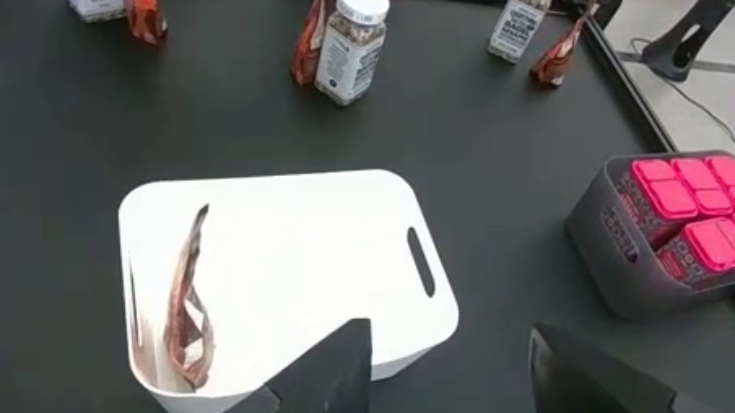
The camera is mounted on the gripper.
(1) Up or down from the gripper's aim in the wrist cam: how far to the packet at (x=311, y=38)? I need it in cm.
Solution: Up by 6.8 cm.
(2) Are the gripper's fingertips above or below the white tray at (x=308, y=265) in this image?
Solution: Below.
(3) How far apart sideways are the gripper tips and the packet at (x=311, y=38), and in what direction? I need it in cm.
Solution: Left by 9.8 cm.
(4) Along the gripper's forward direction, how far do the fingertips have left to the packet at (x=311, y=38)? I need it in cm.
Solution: 42.2 cm.
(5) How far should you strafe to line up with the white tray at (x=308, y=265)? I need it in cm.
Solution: Left by 8.5 cm.
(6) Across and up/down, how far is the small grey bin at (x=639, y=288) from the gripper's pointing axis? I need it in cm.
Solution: Right by 19.1 cm, down by 13.6 cm.
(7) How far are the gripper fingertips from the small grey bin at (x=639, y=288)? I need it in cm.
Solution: 39.6 cm.
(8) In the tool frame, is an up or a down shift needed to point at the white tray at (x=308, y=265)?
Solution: Down.
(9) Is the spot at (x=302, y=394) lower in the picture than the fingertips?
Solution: Yes.
